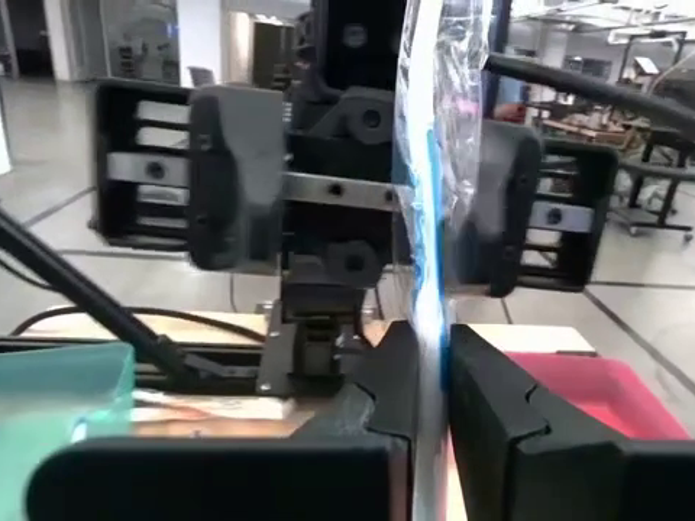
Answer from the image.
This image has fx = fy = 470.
Q1. Guess how far point (285, 417) is from the lens. Reply in plain English.
A1. The range from the camera to point (285, 417) is 19.3 inches.

Q2. Which object lies further away from the lens, point (135, 429) or point (519, 175)? Reply in plain English.
A2. In this photo, of point (135, 429) and point (519, 175), the more distant one is point (135, 429).

Q3. how far point (339, 431) from point (676, 86)
Reply in plain English.
A3. Measured in 3D, the distance from point (339, 431) to point (676, 86) is 192.1 inches.

Q4. Depth of point (546, 214) from the viewer? Reply in plain English.
A4. From the viewpoint of this photo, point (546, 214) is 6.7 inches away.

Q5. Which of the two, point (676, 86) or point (252, 366), is further from the camera? Reply in plain English.
A5. Between point (676, 86) and point (252, 366), the more distant from the lens is point (676, 86).

